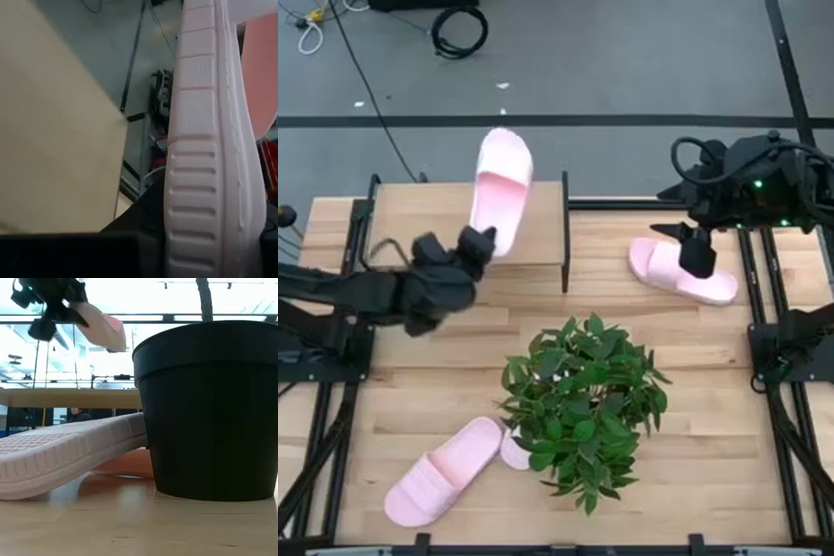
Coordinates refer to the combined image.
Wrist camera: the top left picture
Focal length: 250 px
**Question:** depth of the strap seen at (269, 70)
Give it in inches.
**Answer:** about 5.5 inches

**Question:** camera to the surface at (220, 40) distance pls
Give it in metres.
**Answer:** about 0.088 metres

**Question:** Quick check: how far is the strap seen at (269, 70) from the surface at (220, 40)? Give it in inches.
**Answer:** about 2.8 inches

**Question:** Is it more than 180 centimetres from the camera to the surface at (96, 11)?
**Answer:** yes

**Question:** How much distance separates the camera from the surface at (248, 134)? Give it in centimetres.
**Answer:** about 7.0 centimetres

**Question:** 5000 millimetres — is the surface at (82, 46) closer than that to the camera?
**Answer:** yes

